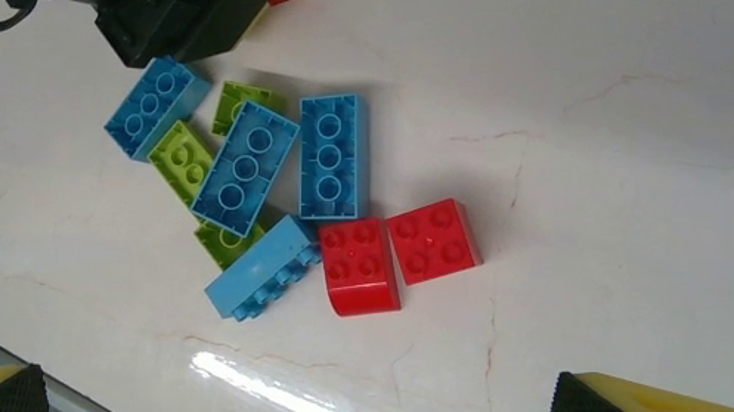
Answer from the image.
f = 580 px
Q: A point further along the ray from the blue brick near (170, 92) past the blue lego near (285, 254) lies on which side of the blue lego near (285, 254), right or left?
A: right
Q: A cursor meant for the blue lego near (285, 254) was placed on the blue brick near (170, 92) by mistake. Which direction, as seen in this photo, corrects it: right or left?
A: right
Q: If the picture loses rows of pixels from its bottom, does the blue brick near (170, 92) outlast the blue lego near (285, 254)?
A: yes
